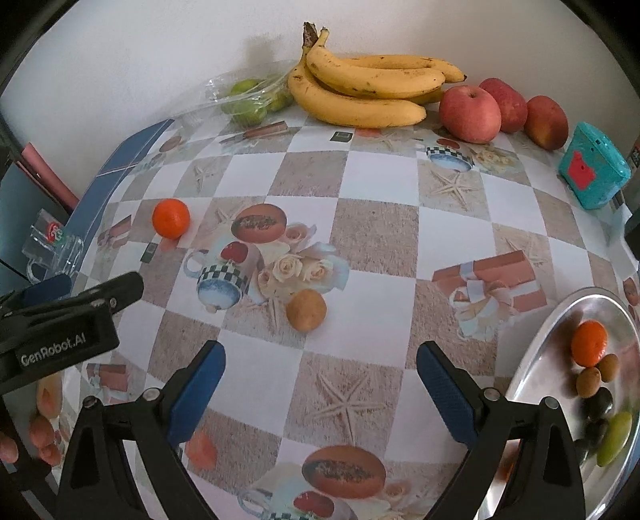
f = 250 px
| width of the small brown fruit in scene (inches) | 1.0 |
